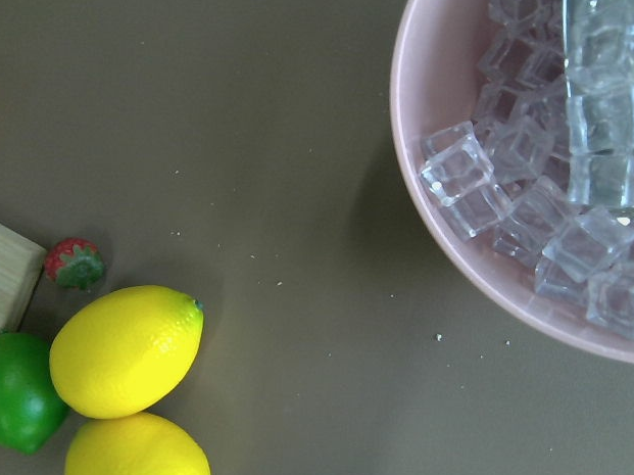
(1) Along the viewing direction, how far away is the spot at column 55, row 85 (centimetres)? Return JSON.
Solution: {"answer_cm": 32.2}
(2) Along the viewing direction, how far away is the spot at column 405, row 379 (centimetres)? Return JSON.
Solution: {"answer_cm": 27.7}
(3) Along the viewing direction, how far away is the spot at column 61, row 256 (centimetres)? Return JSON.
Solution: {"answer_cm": 28.6}
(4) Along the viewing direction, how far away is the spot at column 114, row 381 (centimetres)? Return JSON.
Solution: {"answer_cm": 24.7}
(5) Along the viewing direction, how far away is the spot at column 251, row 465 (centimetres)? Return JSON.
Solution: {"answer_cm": 29.4}
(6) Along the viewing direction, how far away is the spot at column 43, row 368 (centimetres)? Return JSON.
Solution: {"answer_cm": 28.6}
